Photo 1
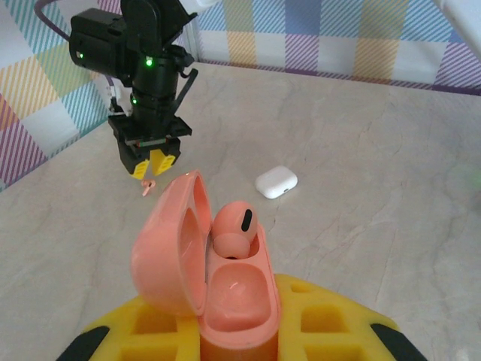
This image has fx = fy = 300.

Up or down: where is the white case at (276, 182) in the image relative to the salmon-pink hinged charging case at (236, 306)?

up

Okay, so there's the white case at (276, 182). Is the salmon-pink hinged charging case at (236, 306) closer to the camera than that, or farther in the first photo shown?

closer

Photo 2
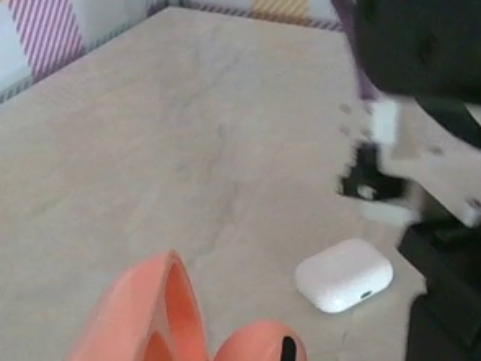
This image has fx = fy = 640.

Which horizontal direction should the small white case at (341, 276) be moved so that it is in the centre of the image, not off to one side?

left

